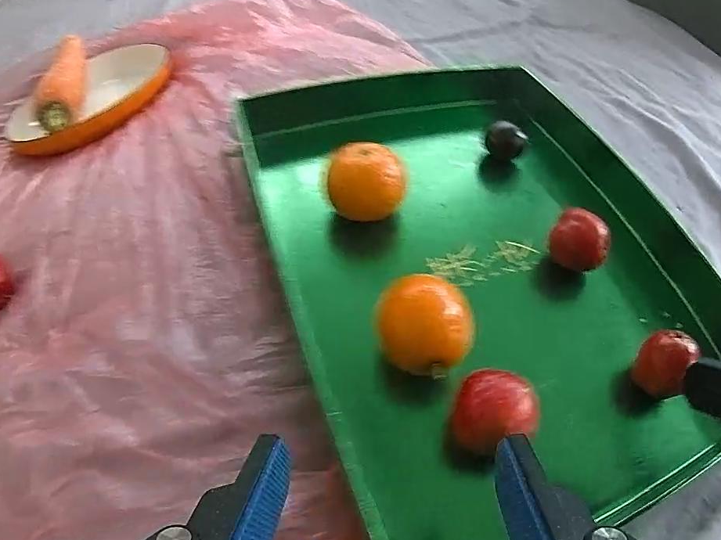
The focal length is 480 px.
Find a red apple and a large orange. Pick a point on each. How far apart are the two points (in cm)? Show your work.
Red apple: pixel (494, 409), depth ≈ 17.4 cm
Large orange: pixel (424, 323), depth ≈ 18.9 cm
Gap in the image plane ≈ 4.1 cm
Depth gap = 18.9 - 17.4 = 1.5 cm
Straight-line distance = √(gap in the image plane² + depth gap²) = √(4.1² + 1.5²) = 4.4 cm
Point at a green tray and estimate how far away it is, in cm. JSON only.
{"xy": [620, 482], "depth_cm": 18.6}
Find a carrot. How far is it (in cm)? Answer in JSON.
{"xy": [60, 82], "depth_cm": 29.8}
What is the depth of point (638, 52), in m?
0.441
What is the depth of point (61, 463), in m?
0.172
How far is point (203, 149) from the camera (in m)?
0.278
